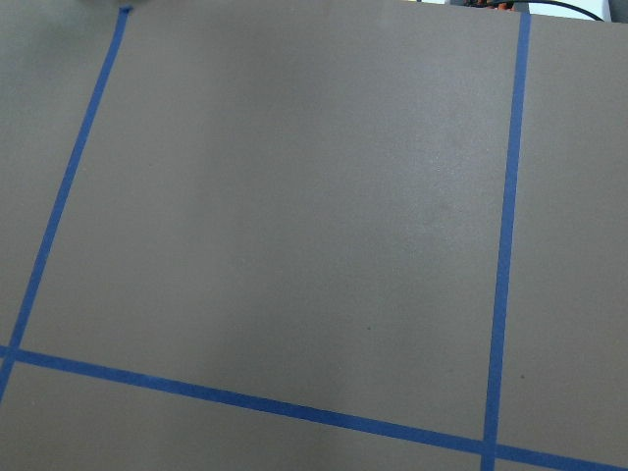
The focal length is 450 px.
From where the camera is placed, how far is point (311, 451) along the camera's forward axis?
1.136 ft

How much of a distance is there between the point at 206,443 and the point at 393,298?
0.613 feet

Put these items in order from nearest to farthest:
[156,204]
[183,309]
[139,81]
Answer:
1. [183,309]
2. [156,204]
3. [139,81]

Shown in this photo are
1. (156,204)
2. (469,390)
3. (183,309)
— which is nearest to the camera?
(469,390)

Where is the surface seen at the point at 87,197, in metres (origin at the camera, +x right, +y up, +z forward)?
(-0.208, 0.033, 0.415)

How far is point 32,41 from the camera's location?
18.37 inches

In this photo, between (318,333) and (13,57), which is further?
(13,57)

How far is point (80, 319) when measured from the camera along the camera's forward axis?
38.4 centimetres

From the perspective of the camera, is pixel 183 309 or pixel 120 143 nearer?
pixel 183 309

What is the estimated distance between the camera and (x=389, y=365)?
360mm

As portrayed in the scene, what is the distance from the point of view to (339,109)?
0.425 metres

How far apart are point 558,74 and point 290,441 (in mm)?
402

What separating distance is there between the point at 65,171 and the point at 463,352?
38.9 centimetres

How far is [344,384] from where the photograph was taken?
0.359 meters

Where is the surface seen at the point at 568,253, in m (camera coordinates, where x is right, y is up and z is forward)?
(0.212, -0.017, 0.376)

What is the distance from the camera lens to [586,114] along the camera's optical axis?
0.409 m

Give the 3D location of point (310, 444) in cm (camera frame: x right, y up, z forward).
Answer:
(-0.3, -16.2, 34.8)

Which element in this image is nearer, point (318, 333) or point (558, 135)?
point (318, 333)

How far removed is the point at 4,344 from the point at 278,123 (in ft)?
1.003

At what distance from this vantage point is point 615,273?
370 millimetres

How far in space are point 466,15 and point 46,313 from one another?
18.79 inches

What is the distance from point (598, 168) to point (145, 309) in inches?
16.13

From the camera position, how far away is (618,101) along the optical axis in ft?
1.348
